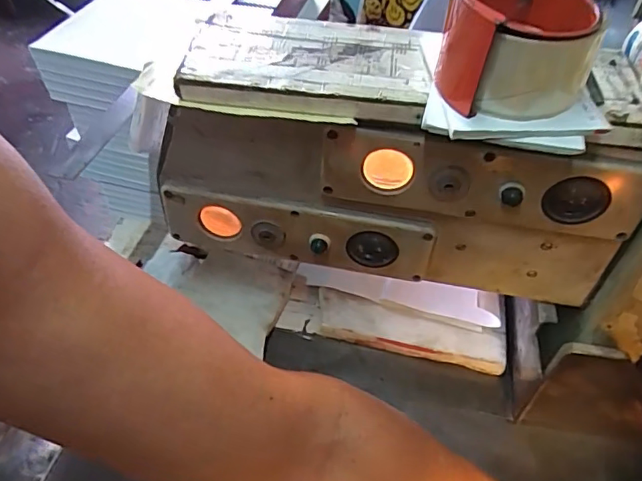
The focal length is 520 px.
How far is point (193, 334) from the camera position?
0.229 m

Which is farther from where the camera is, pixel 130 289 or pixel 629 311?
pixel 629 311

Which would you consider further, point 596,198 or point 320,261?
point 320,261

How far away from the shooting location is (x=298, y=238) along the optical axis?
0.454 meters

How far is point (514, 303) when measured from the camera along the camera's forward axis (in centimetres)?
52.7

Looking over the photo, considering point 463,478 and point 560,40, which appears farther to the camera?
point 463,478

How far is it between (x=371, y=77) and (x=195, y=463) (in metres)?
0.259

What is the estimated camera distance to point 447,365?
534 millimetres

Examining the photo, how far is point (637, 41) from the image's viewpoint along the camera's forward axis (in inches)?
15.09

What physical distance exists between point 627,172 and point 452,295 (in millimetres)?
223

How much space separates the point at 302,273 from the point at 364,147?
0.804 ft

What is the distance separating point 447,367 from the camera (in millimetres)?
534

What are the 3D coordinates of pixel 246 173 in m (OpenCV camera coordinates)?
(-0.061, -0.055, 0.427)

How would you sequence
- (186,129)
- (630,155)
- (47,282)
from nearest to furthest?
1. (47,282)
2. (630,155)
3. (186,129)

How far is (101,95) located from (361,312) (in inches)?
13.76

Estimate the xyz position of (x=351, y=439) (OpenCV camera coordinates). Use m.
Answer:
(0.016, 0.105, 0.277)

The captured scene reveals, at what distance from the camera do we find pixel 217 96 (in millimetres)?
352

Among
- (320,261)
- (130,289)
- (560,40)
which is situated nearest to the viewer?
(130,289)

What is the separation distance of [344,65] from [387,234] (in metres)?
0.140

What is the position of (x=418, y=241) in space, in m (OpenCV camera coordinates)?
(0.080, 0.001, 0.431)

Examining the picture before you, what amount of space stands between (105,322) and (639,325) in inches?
16.25

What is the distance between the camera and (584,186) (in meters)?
0.363

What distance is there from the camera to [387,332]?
542 mm
